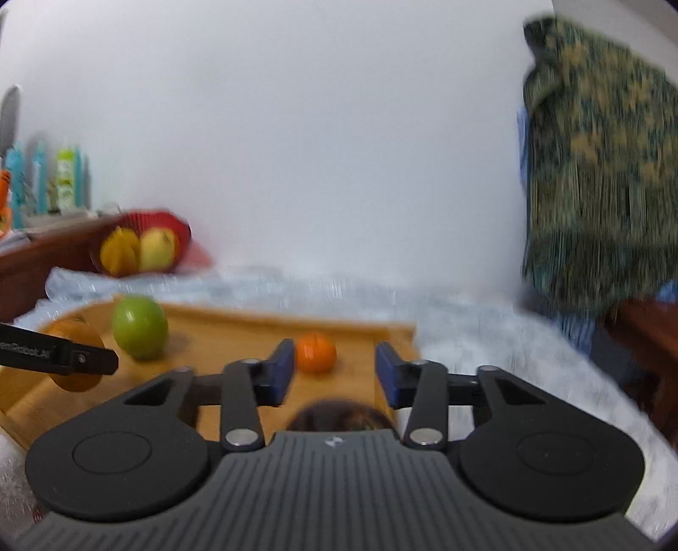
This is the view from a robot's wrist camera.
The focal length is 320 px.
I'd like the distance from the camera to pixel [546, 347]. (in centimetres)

34.1 centimetres.

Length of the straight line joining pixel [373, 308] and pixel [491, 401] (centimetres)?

38.0 centimetres.

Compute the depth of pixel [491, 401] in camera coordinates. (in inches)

2.7 inches.

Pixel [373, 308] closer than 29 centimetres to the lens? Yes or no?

No.

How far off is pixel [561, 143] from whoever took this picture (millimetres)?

497 millimetres.

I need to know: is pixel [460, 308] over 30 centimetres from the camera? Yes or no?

Yes.

